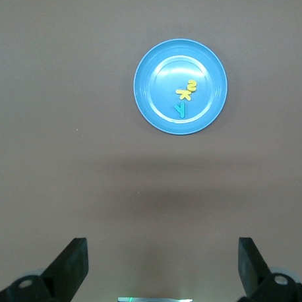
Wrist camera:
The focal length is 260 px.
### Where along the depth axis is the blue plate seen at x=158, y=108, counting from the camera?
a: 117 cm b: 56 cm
b

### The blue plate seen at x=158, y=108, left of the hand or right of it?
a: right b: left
b

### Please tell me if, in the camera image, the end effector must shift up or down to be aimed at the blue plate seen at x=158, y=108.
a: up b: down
a

